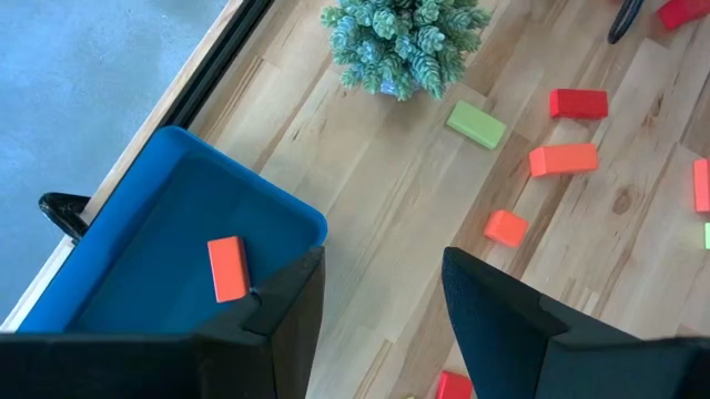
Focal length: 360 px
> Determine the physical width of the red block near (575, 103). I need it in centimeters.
In reality, the red block near (575, 103) is 3.2cm wide.
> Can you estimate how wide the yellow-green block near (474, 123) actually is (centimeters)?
The yellow-green block near (474, 123) is approximately 3.1cm in width.
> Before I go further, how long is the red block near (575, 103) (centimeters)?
The maximum extent of the red block near (575, 103) is roughly 6.6cm.
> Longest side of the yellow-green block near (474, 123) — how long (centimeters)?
Measured end to end, the yellow-green block near (474, 123) is approximately 6.3cm.
